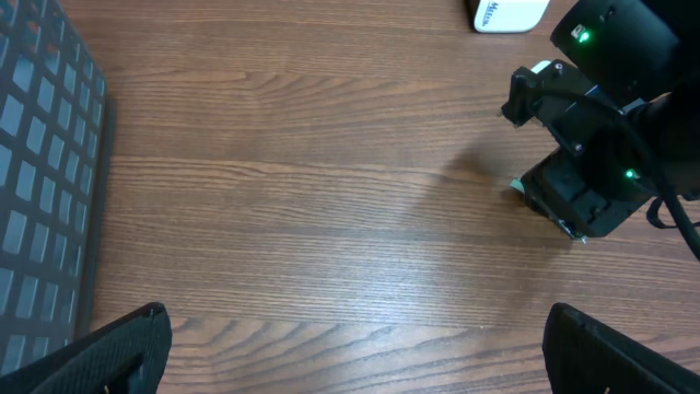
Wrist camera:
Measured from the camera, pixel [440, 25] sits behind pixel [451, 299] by 14.4cm.
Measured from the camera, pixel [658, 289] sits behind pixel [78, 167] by 4.7cm.
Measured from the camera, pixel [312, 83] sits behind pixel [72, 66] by 12.6cm.
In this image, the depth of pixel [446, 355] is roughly 31.4cm.
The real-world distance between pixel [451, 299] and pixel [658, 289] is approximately 20.7cm.
